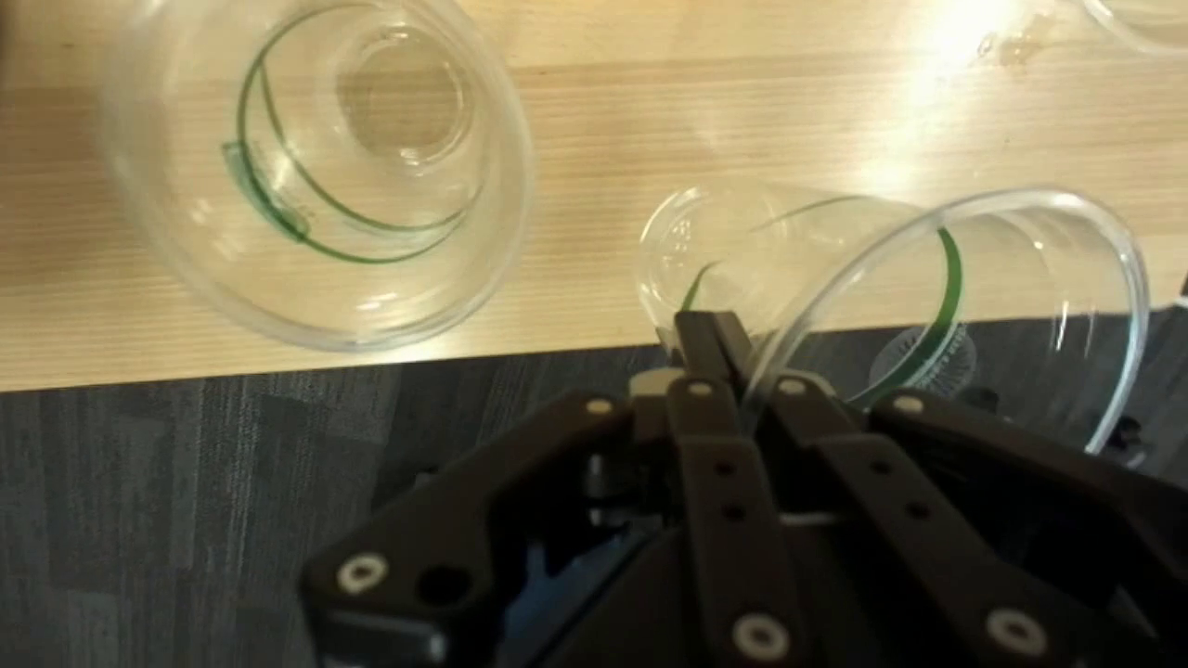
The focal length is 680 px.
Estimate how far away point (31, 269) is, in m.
0.29
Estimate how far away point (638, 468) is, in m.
0.12
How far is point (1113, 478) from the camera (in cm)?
9.9
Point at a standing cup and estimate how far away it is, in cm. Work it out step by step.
Location: (316, 177)
Edges: (115, 176), (529, 176)
Apparent size = 529 - 115 = 414 px
True size ≈ 16.9 cm
Distance from the camera = focal length * true size / apparent size = 680 * 16.9 / 414 = 27.8 cm
